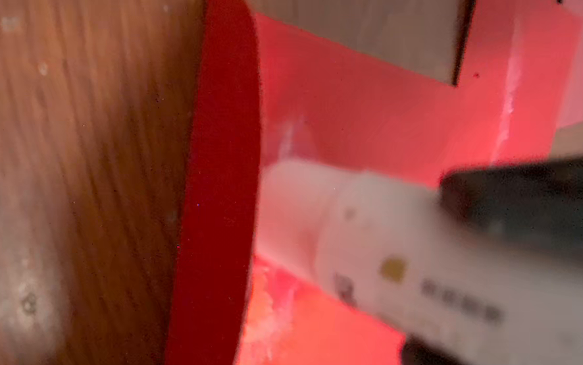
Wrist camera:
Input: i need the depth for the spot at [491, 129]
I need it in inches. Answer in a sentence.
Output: The camera sees the spot at [491, 129] at a depth of 7.8 in.
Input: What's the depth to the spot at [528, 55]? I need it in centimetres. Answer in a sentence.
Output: The distance between the lens and the spot at [528, 55] is 21.2 cm.
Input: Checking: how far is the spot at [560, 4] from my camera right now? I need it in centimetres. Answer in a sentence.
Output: The distance between the lens and the spot at [560, 4] is 23.5 cm.
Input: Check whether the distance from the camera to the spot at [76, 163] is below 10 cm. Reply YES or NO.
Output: YES
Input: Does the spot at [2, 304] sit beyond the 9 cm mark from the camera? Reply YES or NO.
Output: NO
